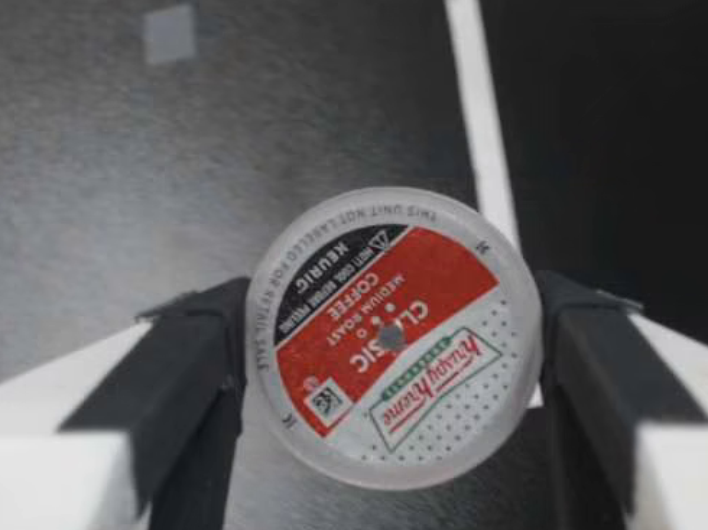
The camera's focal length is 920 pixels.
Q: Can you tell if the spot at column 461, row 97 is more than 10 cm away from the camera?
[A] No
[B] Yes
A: B
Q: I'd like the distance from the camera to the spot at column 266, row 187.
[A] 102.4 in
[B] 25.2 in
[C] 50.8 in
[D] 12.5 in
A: D
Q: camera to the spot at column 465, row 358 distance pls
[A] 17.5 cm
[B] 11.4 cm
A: B
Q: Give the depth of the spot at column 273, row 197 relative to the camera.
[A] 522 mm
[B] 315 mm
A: B
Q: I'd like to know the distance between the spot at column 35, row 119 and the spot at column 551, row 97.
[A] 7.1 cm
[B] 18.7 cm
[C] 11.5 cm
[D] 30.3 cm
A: B
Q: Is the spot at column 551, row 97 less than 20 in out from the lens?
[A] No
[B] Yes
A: B
